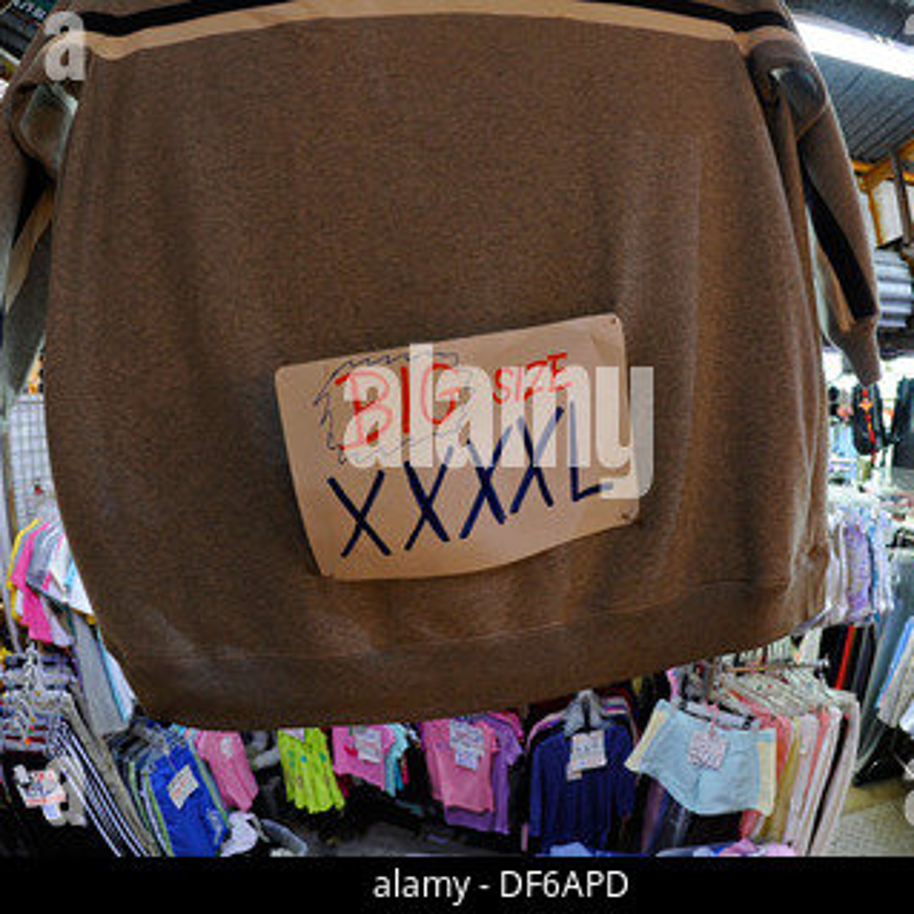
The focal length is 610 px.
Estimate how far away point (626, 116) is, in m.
0.825
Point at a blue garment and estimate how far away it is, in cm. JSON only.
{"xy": [583, 792], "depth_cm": 190.0}
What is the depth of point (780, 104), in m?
0.864
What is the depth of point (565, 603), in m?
0.843
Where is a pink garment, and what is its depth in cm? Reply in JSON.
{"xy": [459, 763], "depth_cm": 204.2}
